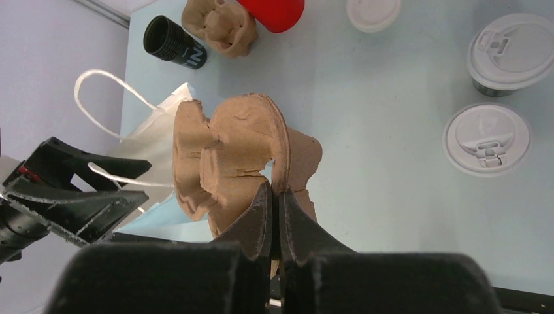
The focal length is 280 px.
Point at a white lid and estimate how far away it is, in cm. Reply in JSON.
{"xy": [487, 132], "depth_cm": 32.8}
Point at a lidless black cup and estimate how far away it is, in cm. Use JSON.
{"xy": [170, 44], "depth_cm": 61.0}
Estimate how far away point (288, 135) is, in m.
0.128
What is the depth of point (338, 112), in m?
0.530
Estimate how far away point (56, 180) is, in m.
0.325
